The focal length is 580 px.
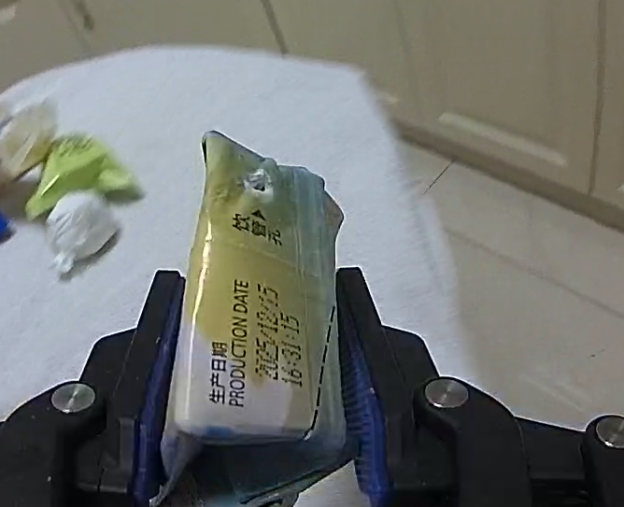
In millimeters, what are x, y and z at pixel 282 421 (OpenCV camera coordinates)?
(-4, 27, 88)

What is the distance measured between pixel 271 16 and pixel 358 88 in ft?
3.237

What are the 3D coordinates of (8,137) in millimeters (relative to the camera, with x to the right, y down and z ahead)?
(-173, -61, 292)

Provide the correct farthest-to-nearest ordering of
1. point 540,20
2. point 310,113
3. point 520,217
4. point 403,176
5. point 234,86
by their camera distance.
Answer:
point 520,217
point 540,20
point 234,86
point 310,113
point 403,176

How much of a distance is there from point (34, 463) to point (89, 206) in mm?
239

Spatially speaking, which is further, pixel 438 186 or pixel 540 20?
pixel 438 186

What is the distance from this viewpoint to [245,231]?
4.09 inches

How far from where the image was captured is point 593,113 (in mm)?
785

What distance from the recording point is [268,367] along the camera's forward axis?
91mm

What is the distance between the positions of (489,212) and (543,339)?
11.25 inches

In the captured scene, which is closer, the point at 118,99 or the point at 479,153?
the point at 118,99

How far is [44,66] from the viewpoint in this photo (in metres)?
0.910

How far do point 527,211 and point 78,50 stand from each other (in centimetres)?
89.4

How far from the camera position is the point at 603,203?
913 mm

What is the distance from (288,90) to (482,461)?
294 millimetres

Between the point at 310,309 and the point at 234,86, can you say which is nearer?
the point at 310,309

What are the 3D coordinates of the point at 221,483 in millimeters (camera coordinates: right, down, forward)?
(-14, 40, 92)

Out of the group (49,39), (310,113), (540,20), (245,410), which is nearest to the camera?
(245,410)

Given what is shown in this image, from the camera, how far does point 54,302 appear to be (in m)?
0.282

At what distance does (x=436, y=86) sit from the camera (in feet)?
3.289

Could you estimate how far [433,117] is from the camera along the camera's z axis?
107.8 cm

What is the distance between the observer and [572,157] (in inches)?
35.01

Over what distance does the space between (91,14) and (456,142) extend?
0.737 m
